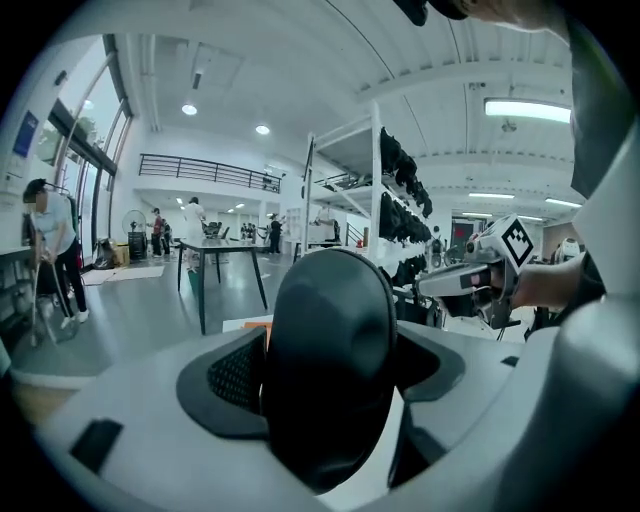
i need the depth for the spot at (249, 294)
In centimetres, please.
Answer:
197.7 centimetres
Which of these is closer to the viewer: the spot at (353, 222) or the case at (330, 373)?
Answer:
the case at (330, 373)
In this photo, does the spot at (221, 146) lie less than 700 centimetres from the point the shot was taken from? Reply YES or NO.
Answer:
YES
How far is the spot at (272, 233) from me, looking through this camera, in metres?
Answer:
5.057 metres
